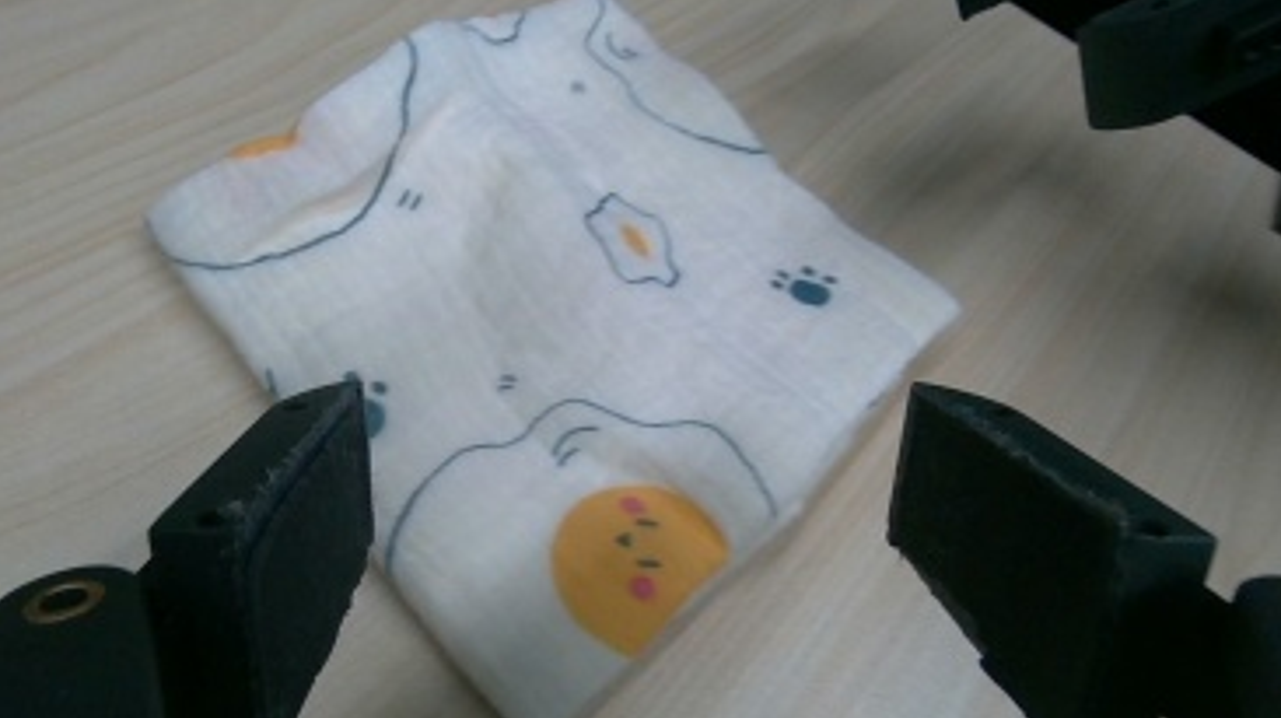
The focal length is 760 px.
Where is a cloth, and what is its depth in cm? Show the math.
Position in the image: (523, 243)
Edges: (341, 86), (759, 544)
Size in the image = sqrt((759 - 341)**2 + (544 - 86)**2) = 620 px
Actual size ~ 14.0 cm
Depth = focal length * actual size / size in the image = 760 * 14.0 / 620 = 17.2 cm
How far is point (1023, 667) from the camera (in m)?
0.07
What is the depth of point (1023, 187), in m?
0.26
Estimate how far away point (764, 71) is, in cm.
26.2
